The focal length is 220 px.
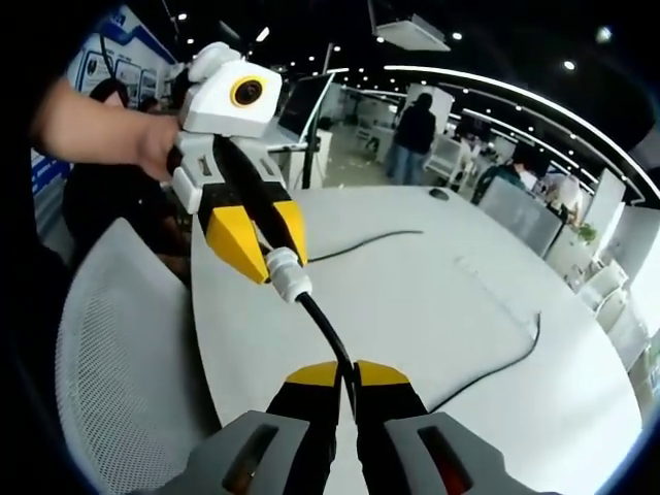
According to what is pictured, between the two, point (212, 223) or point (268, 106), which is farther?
point (268, 106)

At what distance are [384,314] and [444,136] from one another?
291.4 centimetres

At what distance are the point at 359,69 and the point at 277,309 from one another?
6.07 meters

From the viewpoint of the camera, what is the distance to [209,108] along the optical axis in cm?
11.3

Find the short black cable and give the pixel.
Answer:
[328,332]

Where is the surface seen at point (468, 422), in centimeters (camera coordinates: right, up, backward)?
(18.2, -23.6, -20.0)

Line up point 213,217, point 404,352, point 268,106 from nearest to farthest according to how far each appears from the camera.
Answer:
1. point 213,217
2. point 268,106
3. point 404,352

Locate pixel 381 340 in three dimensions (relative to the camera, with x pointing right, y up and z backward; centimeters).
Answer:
(6.1, -12.6, -30.4)

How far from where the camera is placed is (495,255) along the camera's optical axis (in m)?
0.59

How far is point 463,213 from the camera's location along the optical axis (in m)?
0.81

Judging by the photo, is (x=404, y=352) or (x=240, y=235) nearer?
(x=240, y=235)

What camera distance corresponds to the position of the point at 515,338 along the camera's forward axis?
1.078 feet

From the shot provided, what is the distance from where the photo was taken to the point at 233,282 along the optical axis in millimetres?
339

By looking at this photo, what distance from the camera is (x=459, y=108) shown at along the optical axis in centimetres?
379.8

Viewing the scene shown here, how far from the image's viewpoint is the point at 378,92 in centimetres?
431.0

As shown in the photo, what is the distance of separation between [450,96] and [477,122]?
219.8 centimetres

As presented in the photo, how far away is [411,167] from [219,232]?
3183 millimetres

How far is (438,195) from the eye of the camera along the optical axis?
87.6cm
